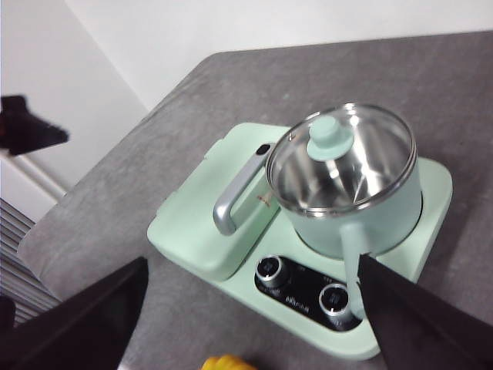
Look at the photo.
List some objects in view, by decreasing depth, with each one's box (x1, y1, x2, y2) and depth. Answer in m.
mint green electric cooker: [147, 104, 452, 359], 0.461 m
mint green pot: [281, 163, 422, 318], 0.343 m

